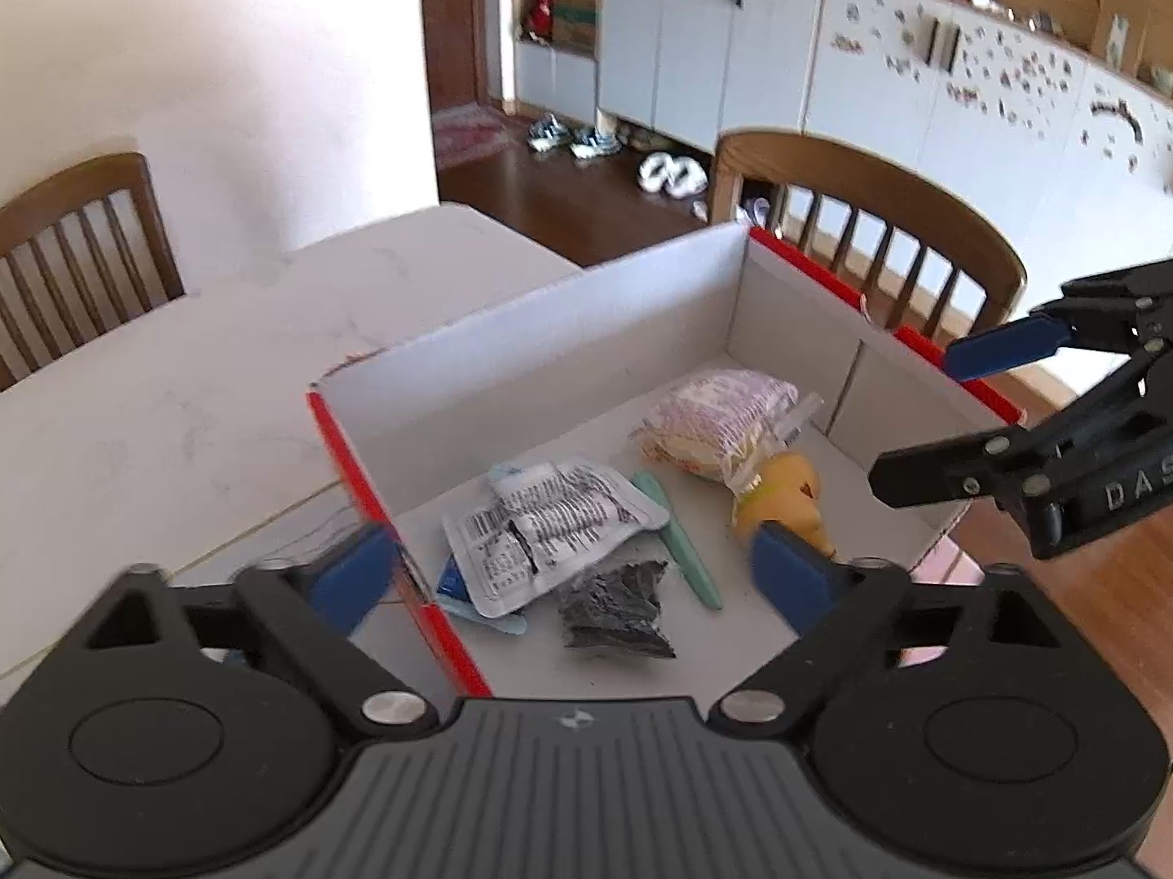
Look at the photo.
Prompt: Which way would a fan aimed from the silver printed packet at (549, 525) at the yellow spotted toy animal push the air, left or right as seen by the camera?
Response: Right

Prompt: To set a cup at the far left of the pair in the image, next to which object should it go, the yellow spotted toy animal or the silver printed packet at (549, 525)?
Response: The silver printed packet

